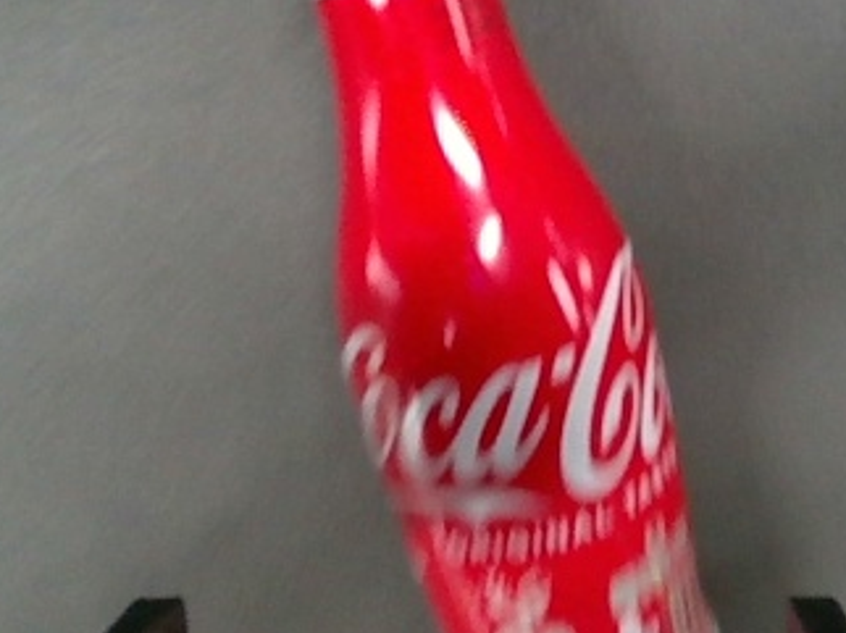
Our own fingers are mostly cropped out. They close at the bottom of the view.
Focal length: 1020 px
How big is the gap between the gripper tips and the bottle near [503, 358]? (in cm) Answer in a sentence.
Measured at the fingertips, my distance to the bottle near [503, 358] is 4.2 centimetres.

